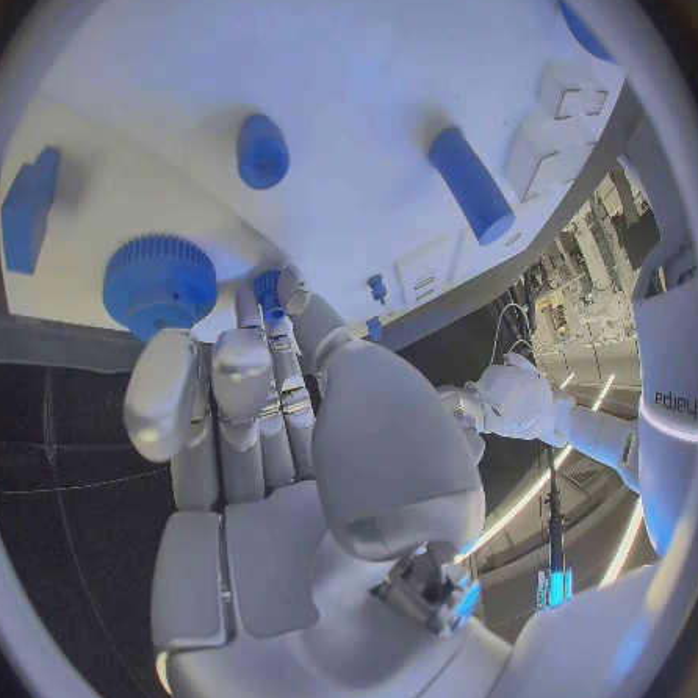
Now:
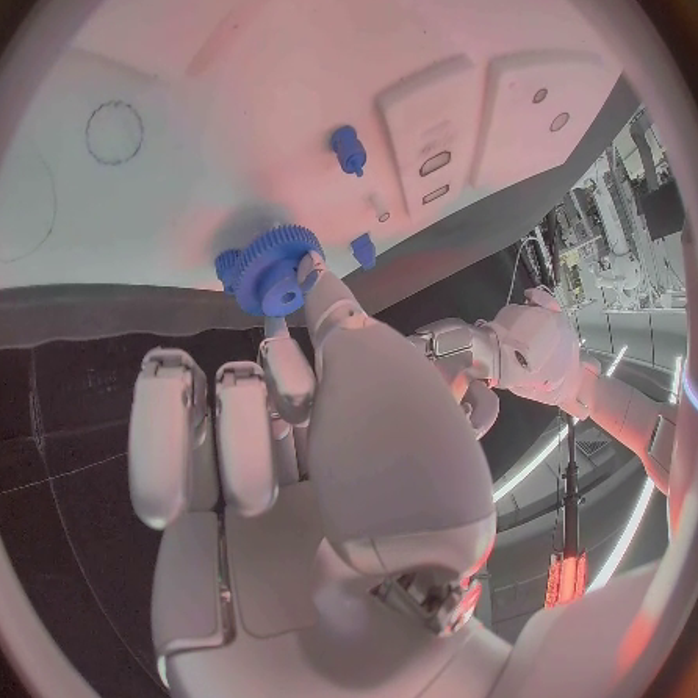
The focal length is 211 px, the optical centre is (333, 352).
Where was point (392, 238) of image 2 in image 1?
[393, 317]
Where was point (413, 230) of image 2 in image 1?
[408, 311]
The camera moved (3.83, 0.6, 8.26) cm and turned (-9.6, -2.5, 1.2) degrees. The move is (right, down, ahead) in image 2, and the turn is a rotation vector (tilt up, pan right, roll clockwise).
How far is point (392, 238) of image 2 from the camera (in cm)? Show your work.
In image 1: (393, 317)
Lens distortion: too large to triangulate
Depth by eye ≈ 22.4 cm
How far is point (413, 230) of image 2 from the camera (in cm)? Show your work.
In image 1: (408, 311)
Lens distortion: too large to triangulate
Depth by eye ≈ 22.2 cm
